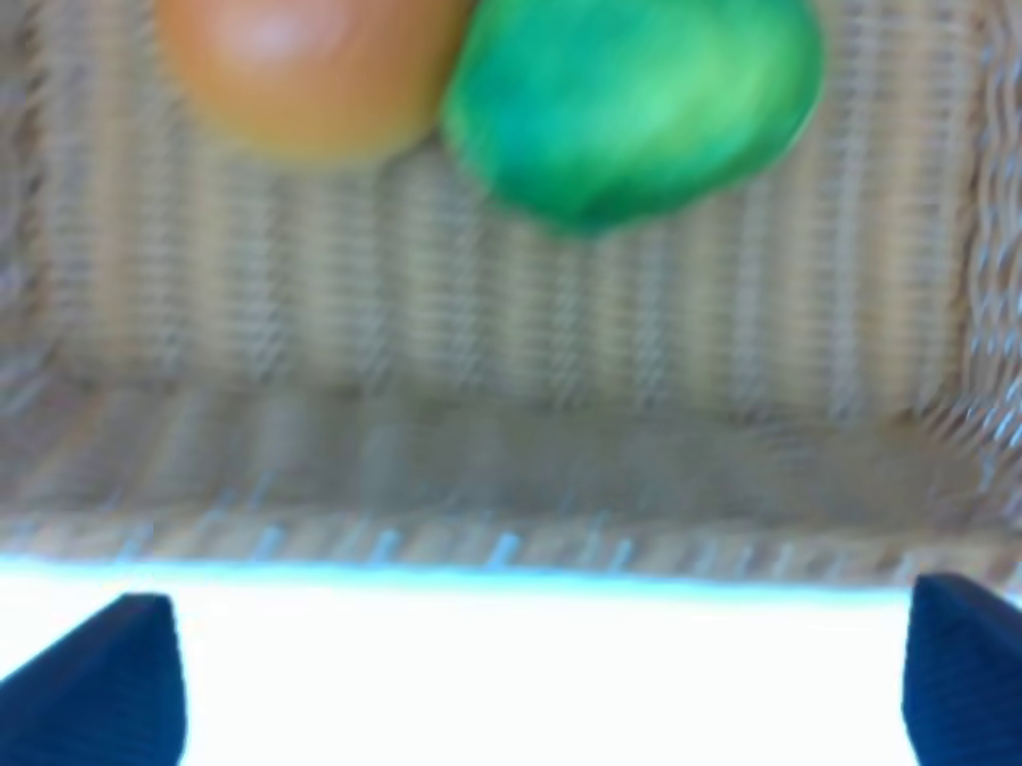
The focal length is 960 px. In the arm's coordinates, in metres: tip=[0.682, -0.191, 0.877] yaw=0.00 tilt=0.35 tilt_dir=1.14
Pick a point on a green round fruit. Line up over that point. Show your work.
Green round fruit: at (598, 112)
Spot straight below the gripper: (470, 509)
Offset right in the picture ~ 0.025 m
Offset up in the picture ~ 0.080 m
Picture right, in the arm's axes = (cos(yaw), sin(yaw)) = (cos(0.00), sin(0.00)) = (1.000, 0.000)
Picture up, in the arm's axes = (-sin(yaw), cos(yaw)) = (0.000, 1.000)
Move = offset right * picture right + offset up * picture up = 0.025 * (1.000, 0.000) + 0.080 * (0.000, 1.000) = (0.025, 0.080) m
Goal = tip + move = (0.682, -0.191) + (0.025, 0.080) = (0.707, -0.111) m
Distance to move = sqrt(0.025**2 + 0.080**2) = 0.084 m
Lined up before moving (within 0.02 m)? 0.084 >= 0.02, so no
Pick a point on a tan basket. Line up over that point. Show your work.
Tan basket: at (267, 366)
Spot straight below the gripper: (470, 509)
Offset right in the picture ~ -0.045 m
Offset up in the picture ~ 0.028 m
Picture right, in the arm's axes = (cos(yaw), sin(yaw)) = (cos(0.00), sin(0.00)) = (1.000, 0.000)
Picture up, in the arm's axes = (-sin(yaw), cos(yaw)) = (0.000, 1.000)
Move = offset right * picture right + offset up * picture up = -0.045 * (1.000, 0.000) + 0.028 * (0.000, 1.000) = (-0.045, 0.028) m
Goal = tip + move = (0.682, -0.191) + (-0.045, 0.028) = (0.637, -0.163) m
Distance to move = sqrt((-0.045)**2 + 0.028**2) = 0.053 m
Lined up before moving (within 0.02 m)? 0.053 >= 0.02, so no
